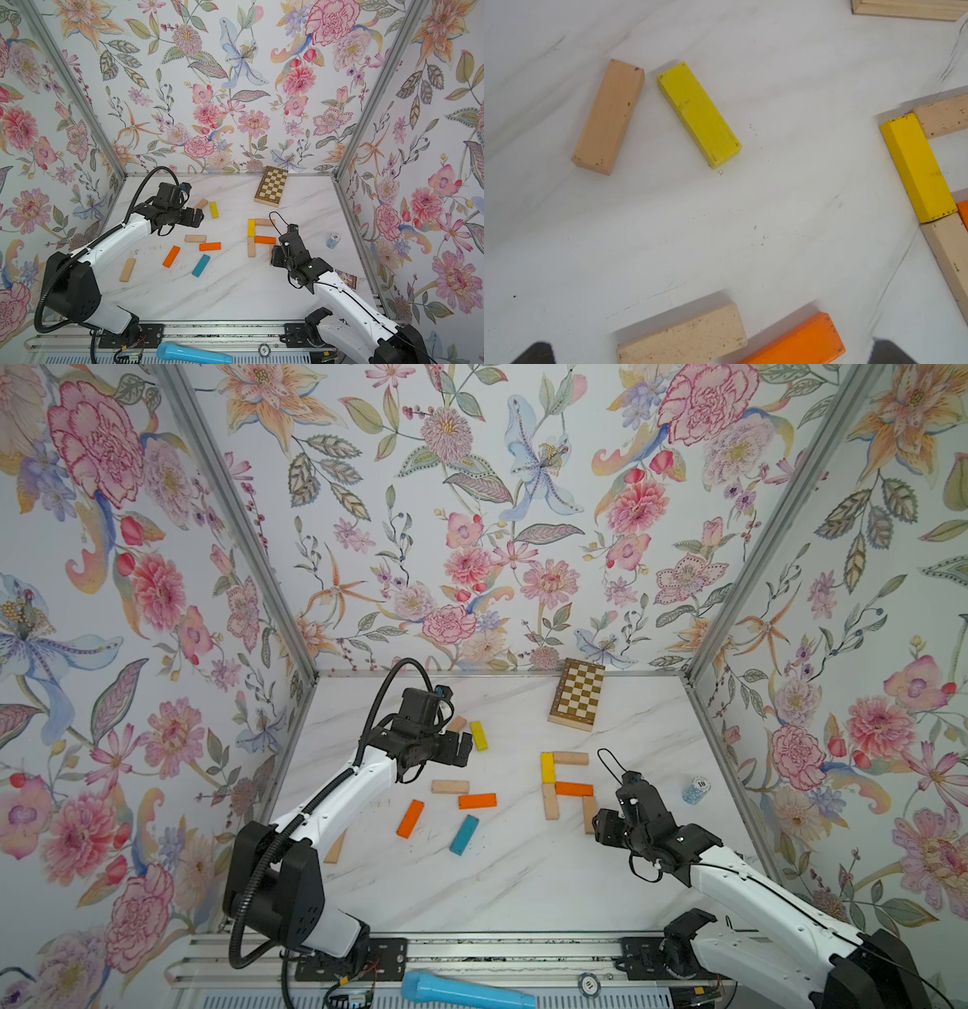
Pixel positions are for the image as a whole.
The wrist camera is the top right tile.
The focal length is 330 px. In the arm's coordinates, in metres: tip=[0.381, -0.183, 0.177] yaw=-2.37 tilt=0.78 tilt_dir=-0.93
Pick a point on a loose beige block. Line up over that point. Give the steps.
Loose beige block: at (680, 350)
Spot straight below the gripper: (686, 314)
Error right in the image ≈ -0.005 m
Error up in the image ≈ -0.021 m
Image right, in the arm's axes = (cos(yaw), sin(yaw)) = (cos(-2.37), sin(-2.37)) = (-0.717, -0.697)
Image up, in the arm's axes = (-sin(yaw), cos(yaw)) = (0.697, -0.717)
Move = error right * image right + error up * image up = -0.005 * (-0.717, -0.697) + (-0.021) * (0.697, -0.717) = (-0.011, 0.019) m
Goal = tip + move = (0.381, -0.183) + (-0.011, 0.019) = (0.370, -0.164) m
Distance to move = sqrt((-0.011)^2 + 0.019^2) = 0.022 m
Lined up before the move (within 0.02 m)? 0.022 >= 0.02, so no
